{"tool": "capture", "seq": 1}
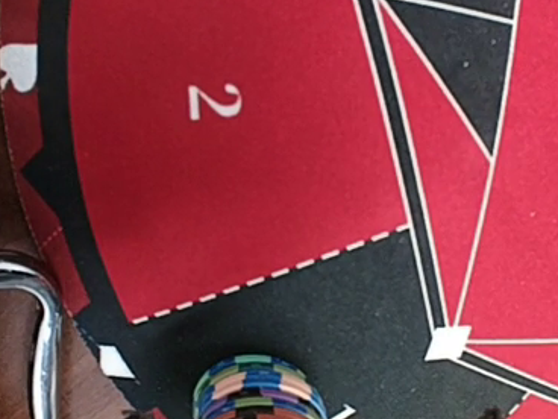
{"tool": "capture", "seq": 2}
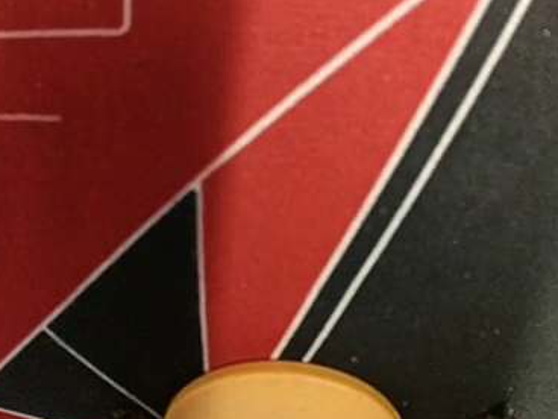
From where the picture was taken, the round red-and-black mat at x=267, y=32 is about 2.5 inches away.
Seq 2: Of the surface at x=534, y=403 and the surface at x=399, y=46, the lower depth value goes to the surface at x=399, y=46.
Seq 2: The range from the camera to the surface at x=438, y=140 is 2.7 inches.
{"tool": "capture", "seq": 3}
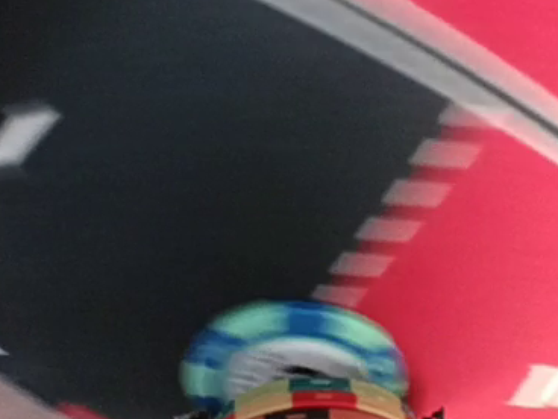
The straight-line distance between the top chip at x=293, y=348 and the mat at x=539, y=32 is 2.6 inches.
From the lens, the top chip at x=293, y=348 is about 3.4 inches away.
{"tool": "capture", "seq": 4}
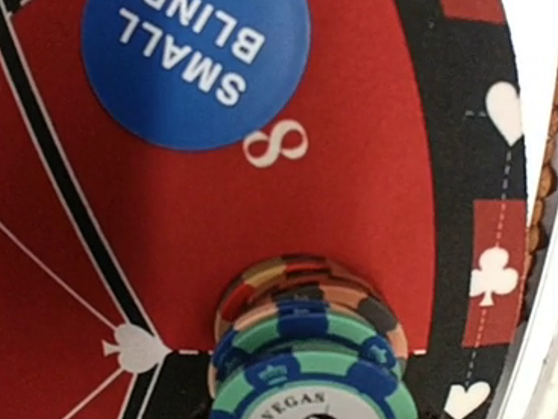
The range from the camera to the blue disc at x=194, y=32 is 3.9 inches.
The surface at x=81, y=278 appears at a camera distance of 4.7 inches.
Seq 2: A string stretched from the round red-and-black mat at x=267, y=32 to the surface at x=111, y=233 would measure 1.5 inches.
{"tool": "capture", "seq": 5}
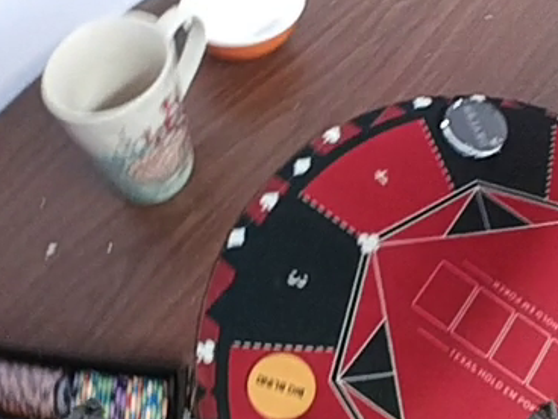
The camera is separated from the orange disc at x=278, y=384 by 13.9 inches.
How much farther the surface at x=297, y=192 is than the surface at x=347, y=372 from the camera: 2.5 inches.
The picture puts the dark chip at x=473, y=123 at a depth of 17.3 inches.
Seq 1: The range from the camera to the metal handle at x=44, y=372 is 5.8 inches.
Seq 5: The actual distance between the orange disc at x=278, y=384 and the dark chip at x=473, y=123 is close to 11.2 inches.
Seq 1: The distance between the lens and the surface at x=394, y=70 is 5.1 inches.
